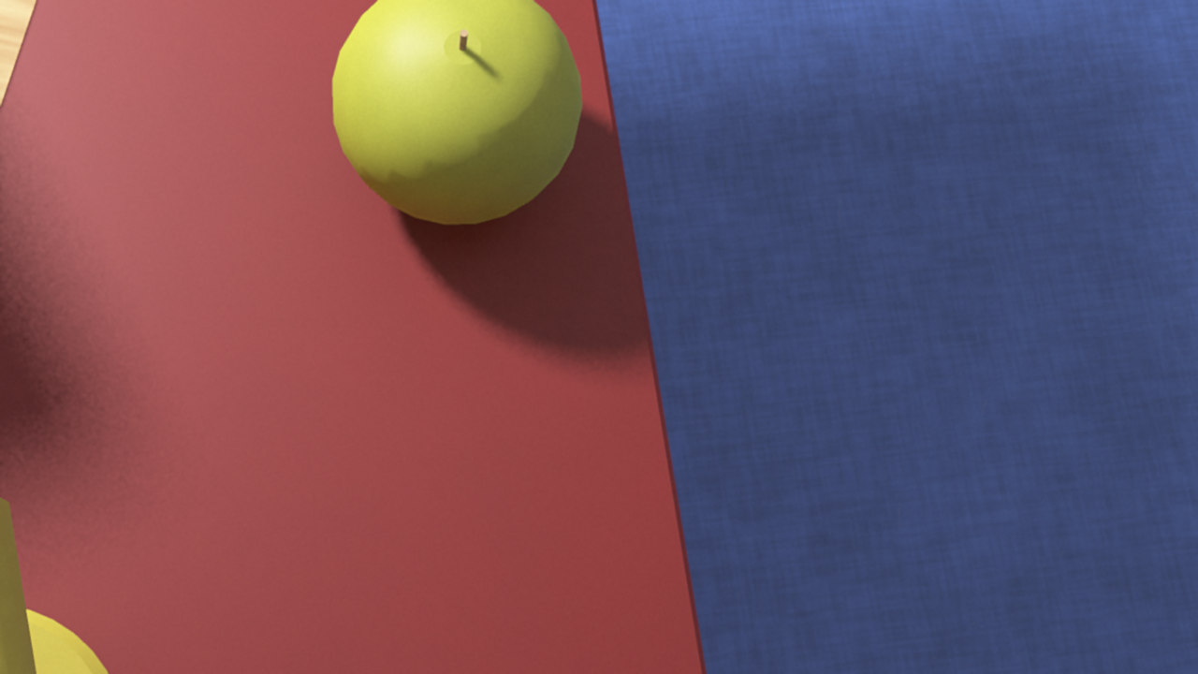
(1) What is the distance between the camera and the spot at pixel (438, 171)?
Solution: 70.7 cm
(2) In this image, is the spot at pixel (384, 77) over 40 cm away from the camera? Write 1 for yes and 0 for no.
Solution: 1
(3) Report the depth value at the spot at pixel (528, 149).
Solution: 71.1 cm
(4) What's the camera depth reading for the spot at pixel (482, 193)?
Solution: 71.5 cm
